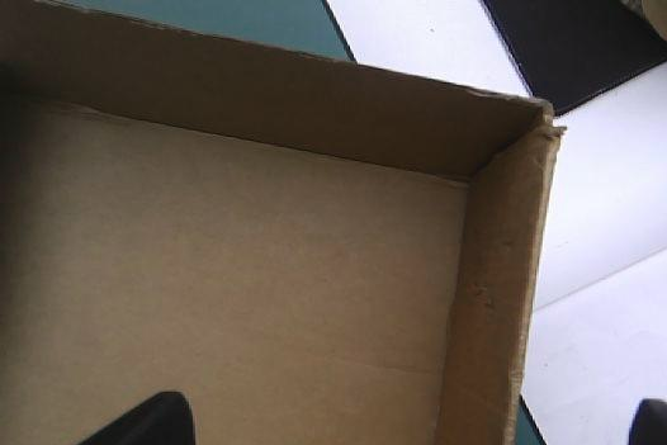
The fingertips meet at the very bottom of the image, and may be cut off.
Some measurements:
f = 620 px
how much to nudge the hand left or right for the flat black sheet seen at <572, 38>
Measure in cm. 11.9 cm right
Is the gripper going to be short of the flat black sheet seen at <572, 38> even after moving 70 cm in the direction it points? Yes or no? no
Am I supposed to move up or down in my camera frame to point at the flat black sheet seen at <572, 38>? up
